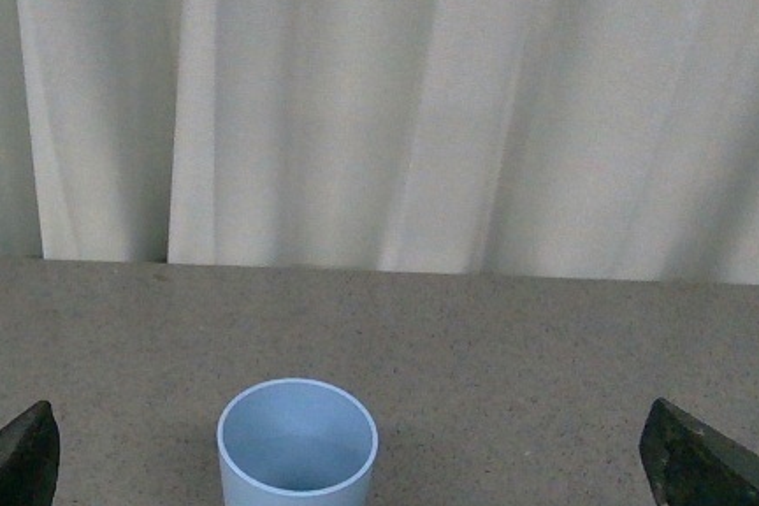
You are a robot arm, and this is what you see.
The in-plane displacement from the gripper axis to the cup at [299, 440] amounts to 0.4 cm right and 20.2 cm down.
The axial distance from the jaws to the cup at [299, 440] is 21.5 cm.
